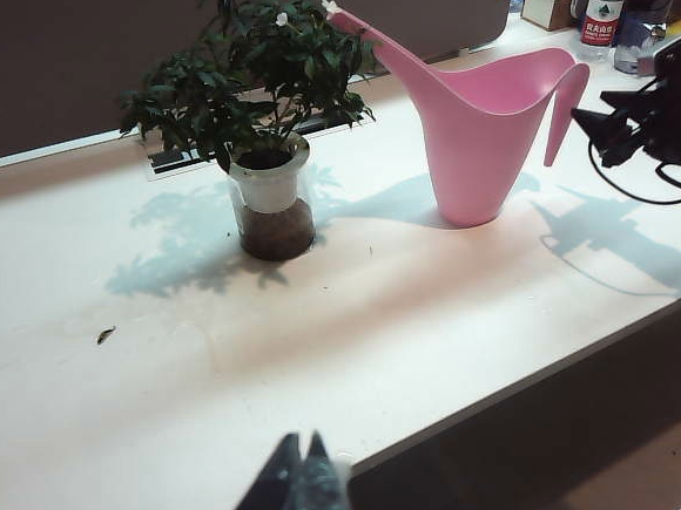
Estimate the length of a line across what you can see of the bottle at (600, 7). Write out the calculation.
Physical size ≈ 6.4 cm
Edges: (588, 4), (620, 13)
Size in pixels = √((620 − 588)² + (13 − 4)²) = 33 px
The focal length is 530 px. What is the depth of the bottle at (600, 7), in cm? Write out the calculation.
Distance from the camera = focal length × physical size / size in pixels = 530 × 6.4 / 33 = 102.8 cm
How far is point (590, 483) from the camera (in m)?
1.144
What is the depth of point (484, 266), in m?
0.688
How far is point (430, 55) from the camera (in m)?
1.131
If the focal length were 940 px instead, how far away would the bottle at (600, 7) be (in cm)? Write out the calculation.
Distance from the camera = focal length × physical size / size in pixels = 940 × 6.4 / 33 = 182.3 cm
